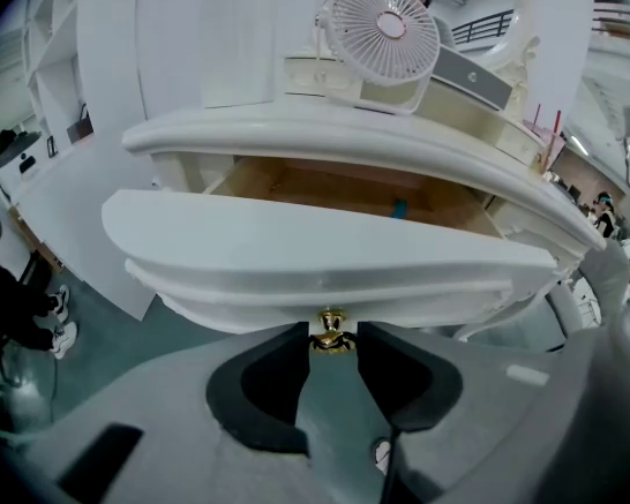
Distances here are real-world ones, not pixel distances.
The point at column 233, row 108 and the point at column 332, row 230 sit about 7 in from each other.
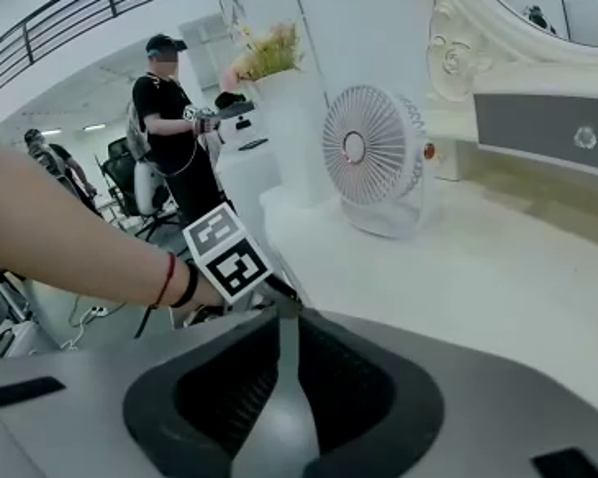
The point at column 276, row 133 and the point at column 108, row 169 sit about 97 in from each other.
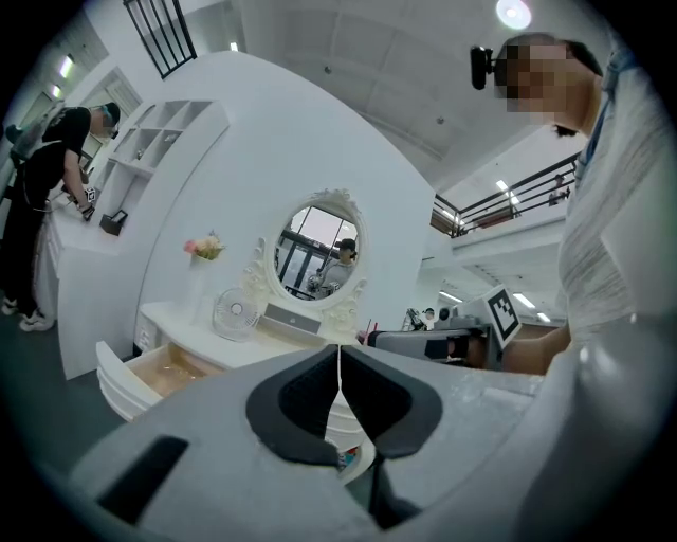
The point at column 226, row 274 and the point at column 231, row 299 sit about 14 in from each other.
